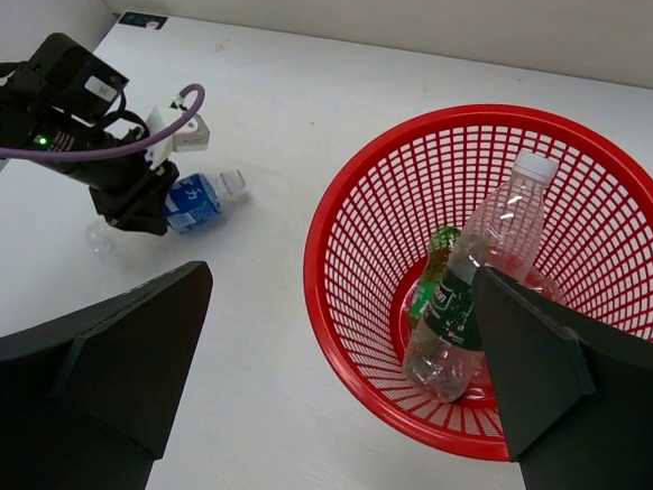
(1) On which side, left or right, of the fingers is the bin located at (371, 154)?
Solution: Right, that's it.
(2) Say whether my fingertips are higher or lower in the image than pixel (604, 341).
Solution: In the image, the fingertips appear higher than pixel (604, 341).
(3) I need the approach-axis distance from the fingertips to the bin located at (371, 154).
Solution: The bin located at (371, 154): 0.187m.
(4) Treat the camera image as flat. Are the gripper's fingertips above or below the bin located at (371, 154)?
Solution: The gripper's fingertips appear below the bin located at (371, 154) in the camera image.
